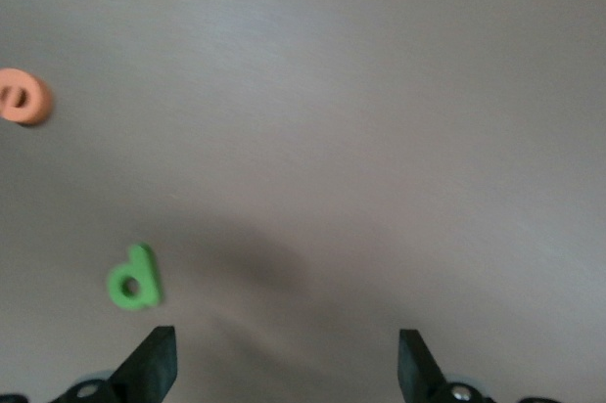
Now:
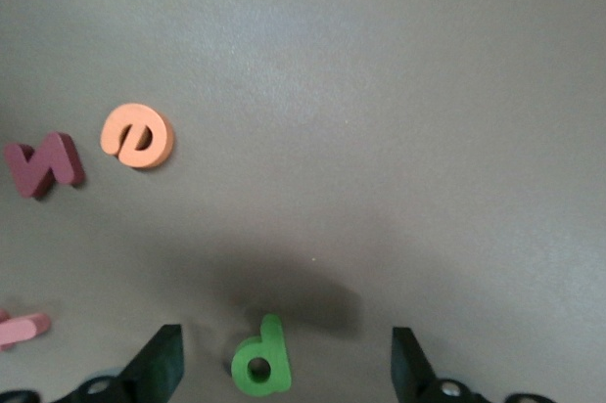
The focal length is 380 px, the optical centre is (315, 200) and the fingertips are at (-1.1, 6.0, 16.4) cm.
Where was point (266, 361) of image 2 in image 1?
[136, 280]
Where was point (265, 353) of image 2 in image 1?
[134, 273]
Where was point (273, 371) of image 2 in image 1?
[140, 287]
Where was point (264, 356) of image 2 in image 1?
[134, 275]
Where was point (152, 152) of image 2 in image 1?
[28, 109]
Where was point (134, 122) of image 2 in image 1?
[11, 84]
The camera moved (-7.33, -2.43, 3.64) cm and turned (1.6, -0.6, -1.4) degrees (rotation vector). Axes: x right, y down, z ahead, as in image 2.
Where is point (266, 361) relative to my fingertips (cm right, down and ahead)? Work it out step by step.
In image 1: (136, 280)
Lens distortion: small
With the camera's turn undone = (136, 280) rotated by (-1.6, 0.6, 1.4) degrees = (138, 286)
Parallax in x = 138 - 266 = -128 px
Pixels from centre = 138 - 315 = -177 px
Depth = (focal length * move right - pixels from centre * move ahead) / parallax = (380 * (-7.33) - (-177) * 3.64) / (-128) = (-2785.4 - (-644.28)) / (-128) = -2141.12 / (-128) = 16.7 cm
Right of the camera = (x - centre x) * depth / focal length = (266 - 315) * 16.7 / 380 = -2.2 cm
Down from the camera = (y - centre y) * depth / focal length = (361 - 200) * 16.7 / 380 = 7.1 cm
From the fingertips = (right, down, depth) - fingertips = (-2.2, 7.1, 16.7) - (-1.1, 6.0, 16.4) = (-1.1, 1.1, 0.3) cm
Between the fingers? maybe
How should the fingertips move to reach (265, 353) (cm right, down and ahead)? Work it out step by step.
In image 1: (134, 273)
Lens distortion: small
With the camera's turn undone = (134, 273) rotated by (-1.6, 0.6, 1.4) degrees = (136, 279)
Parallax in x = 136 - 265 = -129 px
Pixels from centre = 136 - 315 = -179 px
Depth = (focal length * move right - pixels from centre * move ahead) / parallax = (380 * (-7.33) - (-179) * 3.64) / (-129) = (-2785.4 - (-651.56)) / (-129) = -2133.84 / (-129) = 16.5 cm
Right of the camera = (x - centre x) * depth / focal length = (265 - 315) * 16.5 / 380 = -2.2 cm
Down from the camera = (y - centre y) * depth / focal length = (353 - 200) * 16.5 / 380 = 6.6 cm
From the fingertips = (right, down, depth) - fingertips = (-2.2, 6.6, 16.5) - (-1.1, 6.0, 16.4) = (-1.1, 0.6, 0.1) cm
Between the fingers? yes
